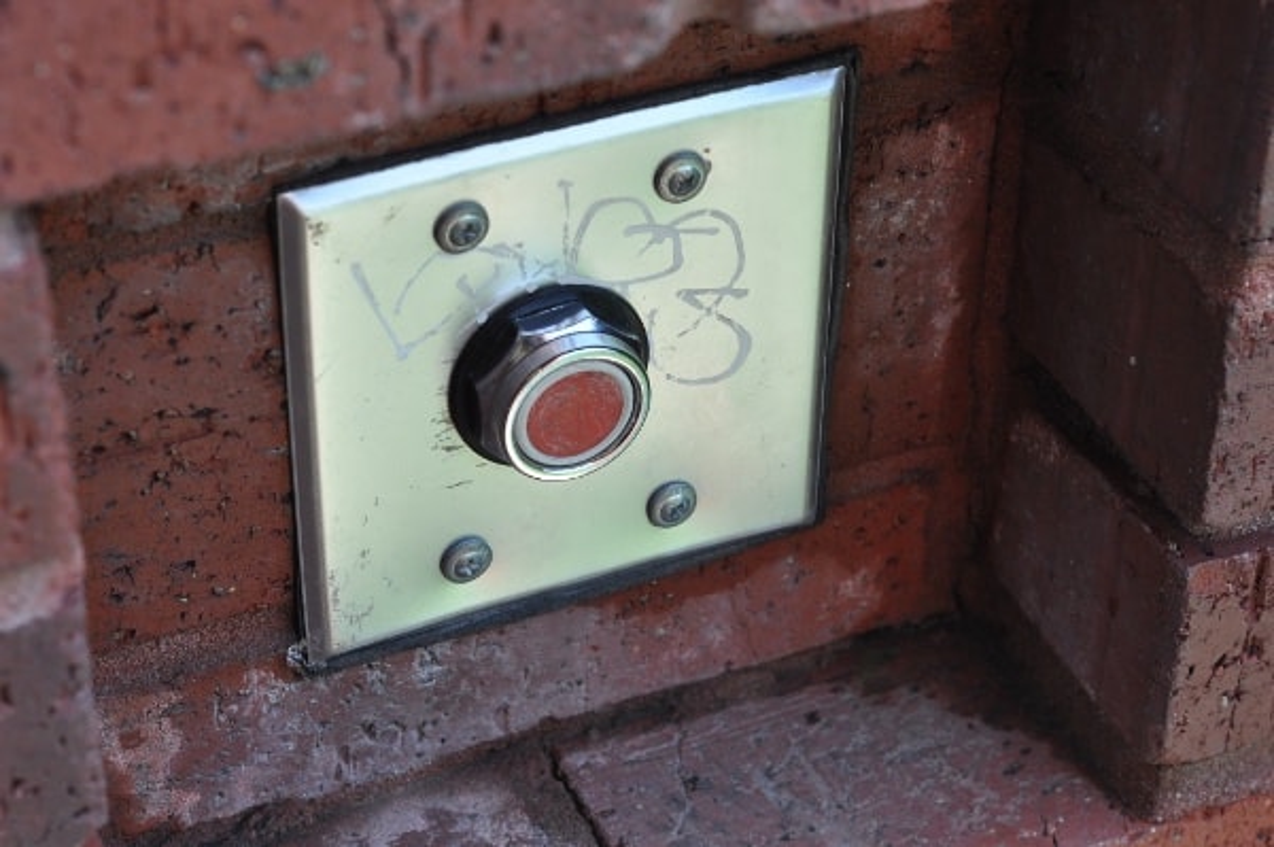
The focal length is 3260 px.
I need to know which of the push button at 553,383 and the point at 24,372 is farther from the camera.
push button at 553,383
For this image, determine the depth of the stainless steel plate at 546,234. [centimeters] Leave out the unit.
62.6
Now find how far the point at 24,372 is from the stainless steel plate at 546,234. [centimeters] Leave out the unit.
13.0
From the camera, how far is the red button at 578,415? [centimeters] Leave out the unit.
63.9
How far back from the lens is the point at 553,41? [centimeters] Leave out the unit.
54.3
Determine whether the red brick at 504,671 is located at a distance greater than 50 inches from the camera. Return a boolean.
False
